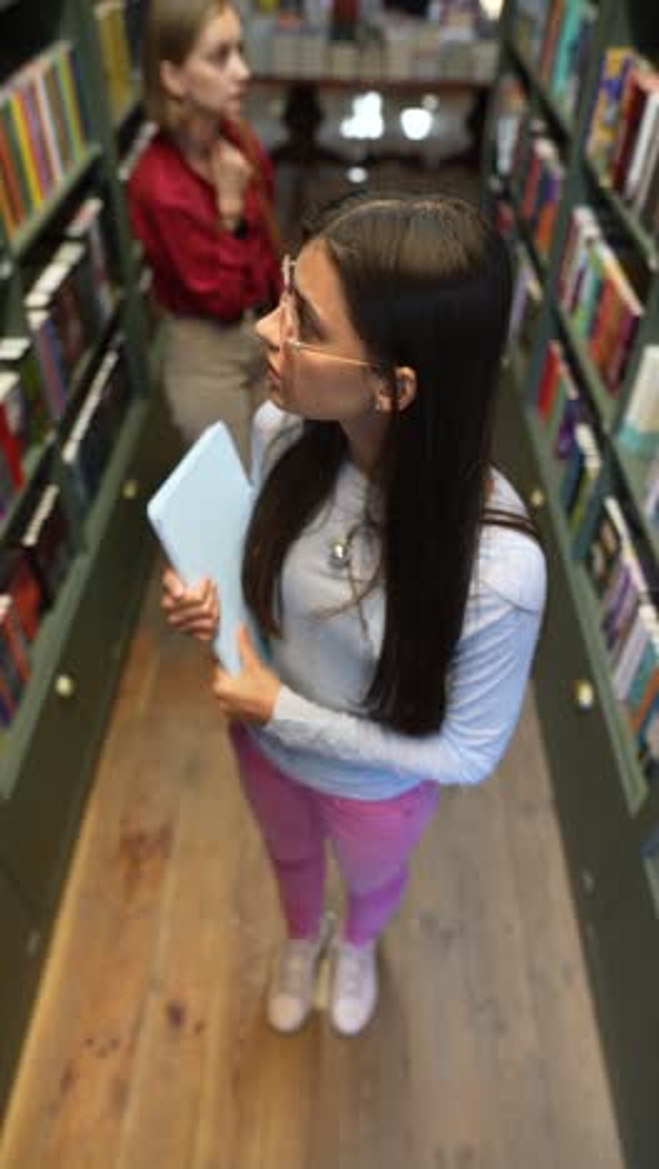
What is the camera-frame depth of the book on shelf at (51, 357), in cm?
178.2
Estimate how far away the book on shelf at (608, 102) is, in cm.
185.8
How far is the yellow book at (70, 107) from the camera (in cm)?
194.7
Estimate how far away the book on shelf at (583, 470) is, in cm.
192.4
